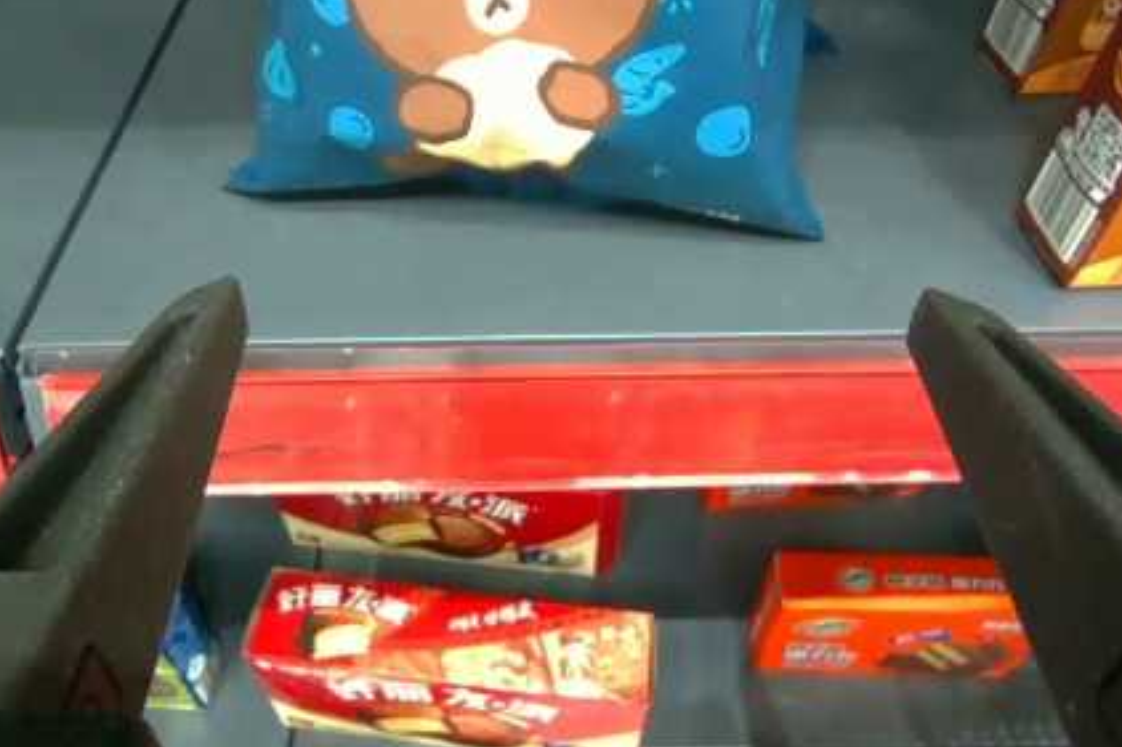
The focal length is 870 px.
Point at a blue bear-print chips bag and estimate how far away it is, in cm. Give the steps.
Position in the image: (535, 9)
Edges: (264, 47), (801, 47)
Span in the image = 801 - 264 = 537 px
True span ≈ 16.5 cm
Distance = focal length × true span / span in the image = 870 × 16.5 / 537 = 26.7 cm
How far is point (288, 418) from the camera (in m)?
0.27
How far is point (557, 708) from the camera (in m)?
0.51
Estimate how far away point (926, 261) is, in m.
0.29
